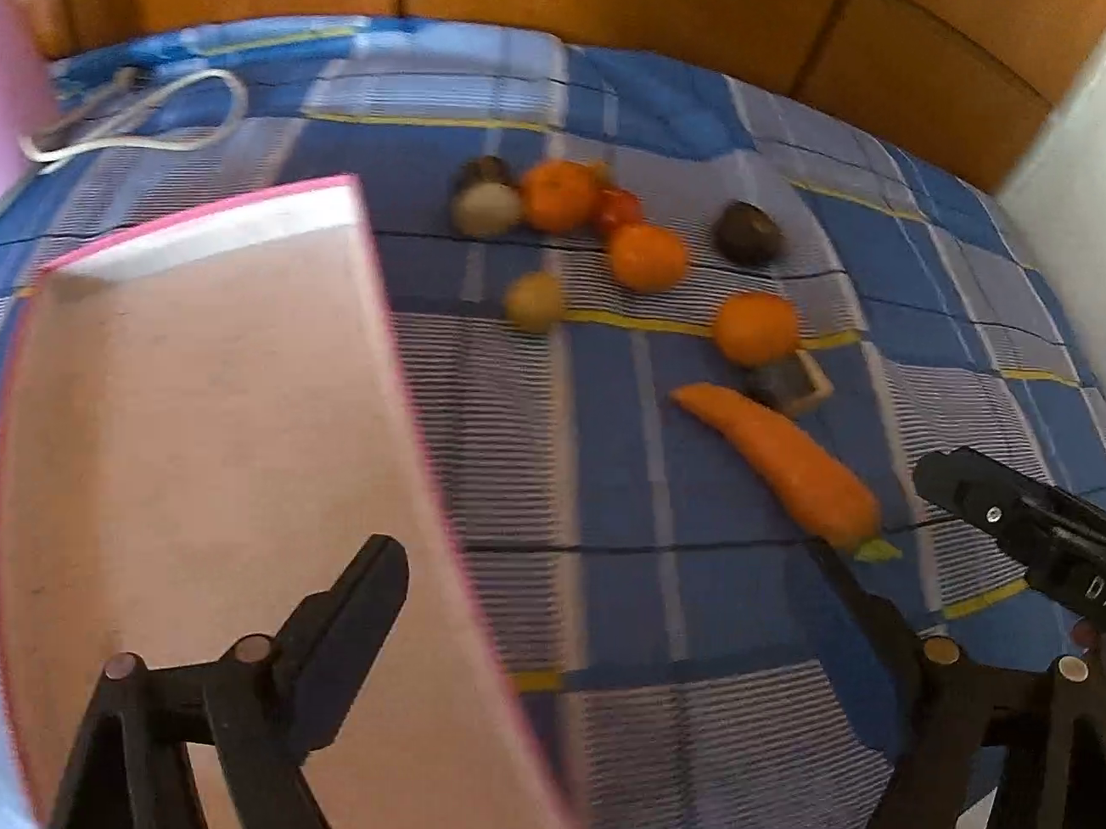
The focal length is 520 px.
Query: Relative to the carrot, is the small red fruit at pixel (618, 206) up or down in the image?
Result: up
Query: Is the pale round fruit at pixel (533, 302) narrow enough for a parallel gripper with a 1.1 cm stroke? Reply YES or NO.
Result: NO.
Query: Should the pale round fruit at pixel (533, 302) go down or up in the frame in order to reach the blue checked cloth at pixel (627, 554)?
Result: down
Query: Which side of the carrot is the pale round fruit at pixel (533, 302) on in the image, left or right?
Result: left
